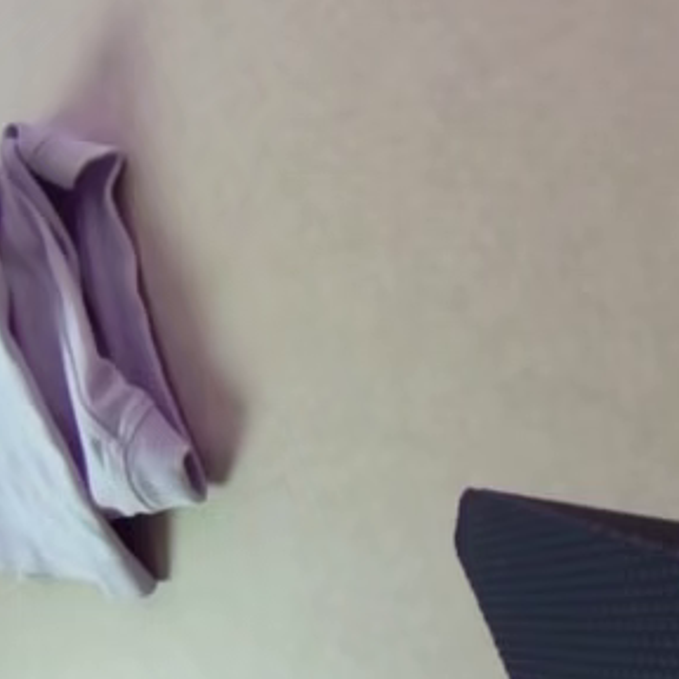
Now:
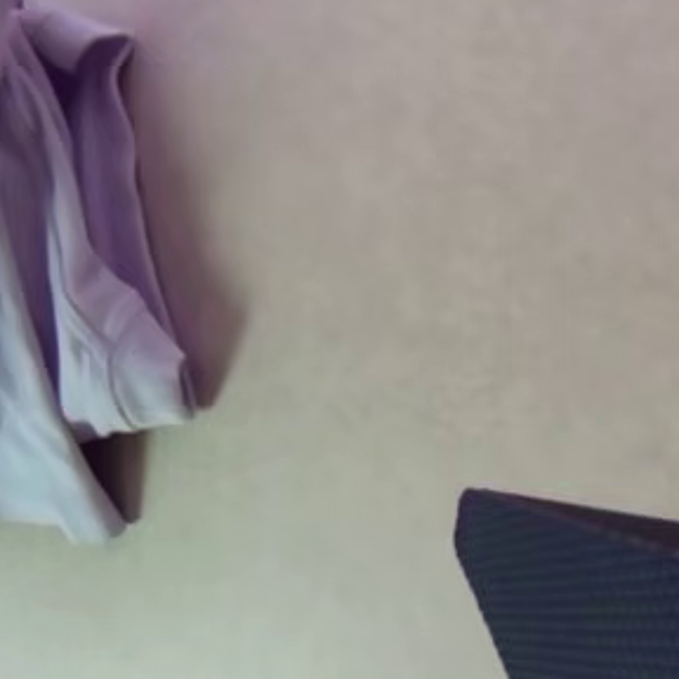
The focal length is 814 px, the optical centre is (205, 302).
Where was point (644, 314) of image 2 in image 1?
[583, 420]
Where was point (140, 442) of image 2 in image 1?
[164, 524]
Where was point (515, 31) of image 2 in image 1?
[463, 161]
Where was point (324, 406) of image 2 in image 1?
[318, 491]
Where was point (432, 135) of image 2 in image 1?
[395, 257]
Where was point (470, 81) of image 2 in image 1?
[425, 208]
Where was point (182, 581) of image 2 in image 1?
[211, 633]
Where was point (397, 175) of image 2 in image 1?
[366, 293]
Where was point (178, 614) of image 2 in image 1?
[210, 660]
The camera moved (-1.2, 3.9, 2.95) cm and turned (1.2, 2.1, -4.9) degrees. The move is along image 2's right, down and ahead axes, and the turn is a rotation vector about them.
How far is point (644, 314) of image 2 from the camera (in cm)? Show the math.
Same point in image 1: (583, 420)
Lens distortion: too large to triangulate
Depth by eye ≈ 16.3 cm
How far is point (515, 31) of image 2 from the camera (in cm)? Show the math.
Same point in image 1: (463, 161)
Lens distortion: too large to triangulate
Depth by eye ≈ 18.2 cm
